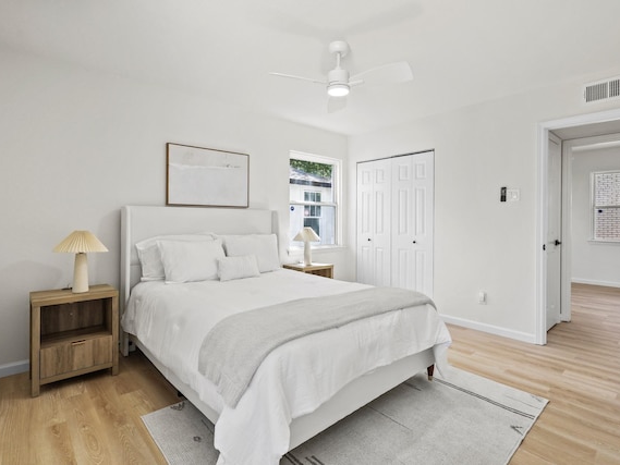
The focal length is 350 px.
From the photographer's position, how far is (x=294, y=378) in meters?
1.62

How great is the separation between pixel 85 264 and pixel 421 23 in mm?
2965

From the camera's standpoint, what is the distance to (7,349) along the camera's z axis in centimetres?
266

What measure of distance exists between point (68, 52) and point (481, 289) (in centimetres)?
448

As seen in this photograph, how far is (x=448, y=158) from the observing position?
13.6 ft

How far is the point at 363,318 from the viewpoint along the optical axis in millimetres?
2049

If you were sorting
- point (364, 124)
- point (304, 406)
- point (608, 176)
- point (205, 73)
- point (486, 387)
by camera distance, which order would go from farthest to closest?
point (608, 176) → point (364, 124) → point (205, 73) → point (486, 387) → point (304, 406)

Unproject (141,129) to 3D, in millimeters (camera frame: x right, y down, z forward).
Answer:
(-1606, -984, 3263)

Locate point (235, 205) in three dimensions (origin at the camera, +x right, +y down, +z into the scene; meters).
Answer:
(-0.85, -0.31, 3.94)

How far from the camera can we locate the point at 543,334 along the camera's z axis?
3461 mm

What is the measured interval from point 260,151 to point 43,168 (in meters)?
2.19

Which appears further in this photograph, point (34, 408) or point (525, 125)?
point (525, 125)

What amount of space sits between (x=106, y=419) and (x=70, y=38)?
263 cm

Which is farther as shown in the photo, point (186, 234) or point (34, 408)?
point (186, 234)

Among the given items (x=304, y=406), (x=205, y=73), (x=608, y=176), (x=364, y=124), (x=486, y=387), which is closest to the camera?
(x=304, y=406)

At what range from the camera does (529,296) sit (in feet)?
11.6

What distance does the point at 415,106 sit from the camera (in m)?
3.94

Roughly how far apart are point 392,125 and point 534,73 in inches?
71.4

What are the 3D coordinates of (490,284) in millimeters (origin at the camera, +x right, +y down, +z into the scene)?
(1971, 570, 3813)

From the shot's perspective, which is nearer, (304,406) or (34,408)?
(304,406)

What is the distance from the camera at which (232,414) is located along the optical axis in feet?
5.06

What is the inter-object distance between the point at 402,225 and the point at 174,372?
3385 mm

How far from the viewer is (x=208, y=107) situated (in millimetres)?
3719
